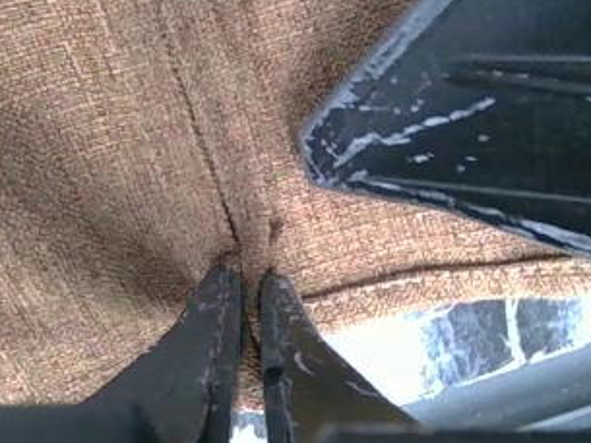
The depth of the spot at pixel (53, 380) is 14.9 cm.
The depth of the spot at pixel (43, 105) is 12.5 cm.
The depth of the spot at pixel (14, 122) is 12.5 cm.
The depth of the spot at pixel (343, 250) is 15.3 cm.
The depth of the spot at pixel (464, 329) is 17.6 cm.
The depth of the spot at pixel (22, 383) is 14.8 cm.
